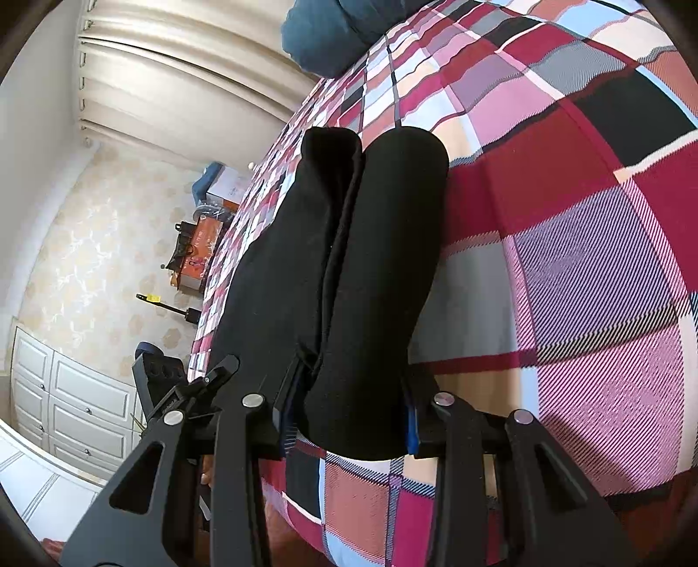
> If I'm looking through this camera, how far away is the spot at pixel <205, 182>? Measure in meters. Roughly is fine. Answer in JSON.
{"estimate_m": 1.86}
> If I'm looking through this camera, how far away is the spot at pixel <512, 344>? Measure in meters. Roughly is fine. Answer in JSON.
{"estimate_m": 0.09}
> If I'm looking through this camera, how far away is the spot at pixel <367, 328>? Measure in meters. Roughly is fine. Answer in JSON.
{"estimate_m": 0.09}
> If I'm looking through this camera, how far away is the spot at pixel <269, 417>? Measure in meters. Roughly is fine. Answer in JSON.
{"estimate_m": 0.07}
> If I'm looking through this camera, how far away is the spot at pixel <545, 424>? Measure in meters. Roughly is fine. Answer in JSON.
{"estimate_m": 0.07}
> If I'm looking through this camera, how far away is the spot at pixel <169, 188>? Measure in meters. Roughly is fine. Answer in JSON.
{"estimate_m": 1.99}
